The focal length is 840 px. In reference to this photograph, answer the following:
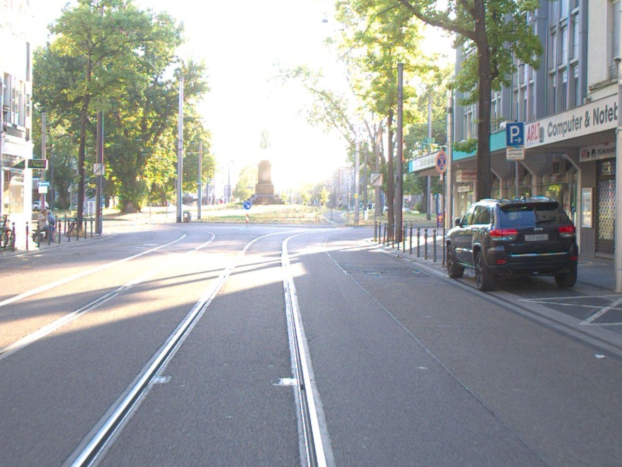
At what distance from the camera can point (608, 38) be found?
81.1ft

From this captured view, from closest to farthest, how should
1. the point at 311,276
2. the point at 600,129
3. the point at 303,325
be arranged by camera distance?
the point at 303,325 < the point at 311,276 < the point at 600,129

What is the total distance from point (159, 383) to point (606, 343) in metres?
5.80

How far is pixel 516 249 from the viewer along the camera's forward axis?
16378 millimetres

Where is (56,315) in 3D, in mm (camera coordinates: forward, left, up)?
(11709, 3579, -1095)

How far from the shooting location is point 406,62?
1583 inches

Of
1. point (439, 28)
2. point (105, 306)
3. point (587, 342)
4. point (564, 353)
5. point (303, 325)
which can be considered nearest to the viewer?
point (564, 353)

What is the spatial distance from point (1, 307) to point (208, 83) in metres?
66.8

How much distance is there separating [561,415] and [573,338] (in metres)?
4.32

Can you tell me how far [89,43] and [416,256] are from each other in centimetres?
2250

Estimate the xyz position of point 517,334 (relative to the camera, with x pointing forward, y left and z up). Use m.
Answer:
(10.82, -2.64, -1.22)

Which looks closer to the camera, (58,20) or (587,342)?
(587,342)

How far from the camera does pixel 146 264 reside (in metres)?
21.9

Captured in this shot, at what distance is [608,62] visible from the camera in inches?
974

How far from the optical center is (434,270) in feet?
71.5

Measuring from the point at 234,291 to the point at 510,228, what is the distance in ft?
17.8

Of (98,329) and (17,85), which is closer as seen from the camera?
(98,329)

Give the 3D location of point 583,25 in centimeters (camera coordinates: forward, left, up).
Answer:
(2675, -870, 632)

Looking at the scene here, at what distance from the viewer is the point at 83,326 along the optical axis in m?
10.6

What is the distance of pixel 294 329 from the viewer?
10763 mm

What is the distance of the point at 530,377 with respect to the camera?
314 inches

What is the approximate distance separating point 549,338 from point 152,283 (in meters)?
8.71

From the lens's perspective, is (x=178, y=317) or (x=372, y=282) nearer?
(x=178, y=317)
